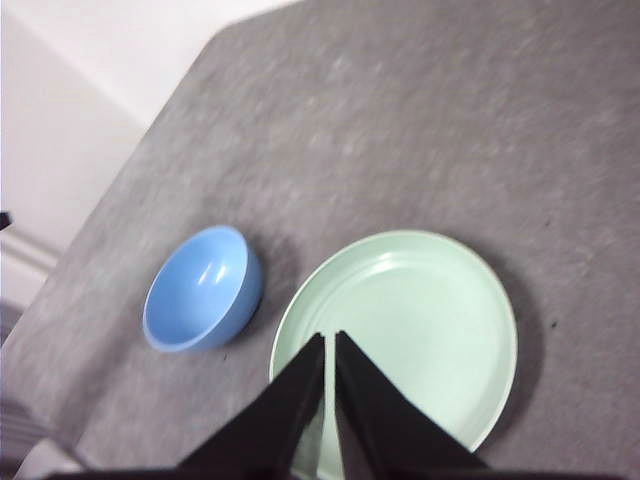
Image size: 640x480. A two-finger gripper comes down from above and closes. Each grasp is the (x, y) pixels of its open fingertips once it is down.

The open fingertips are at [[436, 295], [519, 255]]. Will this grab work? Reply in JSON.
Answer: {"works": true}

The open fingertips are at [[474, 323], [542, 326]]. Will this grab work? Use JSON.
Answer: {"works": true}

